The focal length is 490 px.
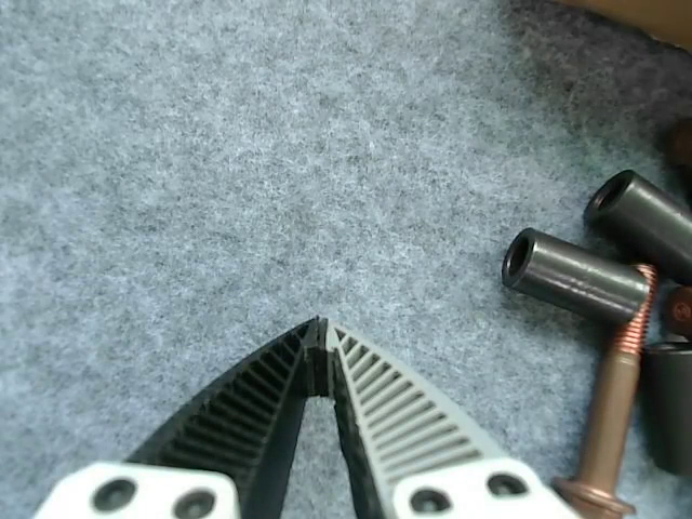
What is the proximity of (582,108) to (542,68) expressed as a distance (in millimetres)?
18

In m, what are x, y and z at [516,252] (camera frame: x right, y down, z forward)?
(0.049, -0.002, 0.141)

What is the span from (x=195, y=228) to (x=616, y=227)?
0.121 meters

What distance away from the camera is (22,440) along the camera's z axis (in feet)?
0.423

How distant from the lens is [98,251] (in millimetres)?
136

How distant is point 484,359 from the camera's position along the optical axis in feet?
0.472

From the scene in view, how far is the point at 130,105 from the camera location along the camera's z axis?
140 mm

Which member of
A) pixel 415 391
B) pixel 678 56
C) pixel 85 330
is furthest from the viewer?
pixel 678 56

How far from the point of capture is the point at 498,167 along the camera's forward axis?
5.89 inches

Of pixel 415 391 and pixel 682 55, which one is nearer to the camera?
pixel 415 391

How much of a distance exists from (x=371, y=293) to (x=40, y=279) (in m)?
0.091

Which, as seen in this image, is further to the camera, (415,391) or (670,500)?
(670,500)

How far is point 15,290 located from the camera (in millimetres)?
133

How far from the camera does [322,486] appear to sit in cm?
13.6

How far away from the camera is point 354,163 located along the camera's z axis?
145 mm

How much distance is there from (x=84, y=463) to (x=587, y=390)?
14.3 cm

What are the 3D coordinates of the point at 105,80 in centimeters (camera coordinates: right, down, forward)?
(-6.9, -5.1, 14.0)
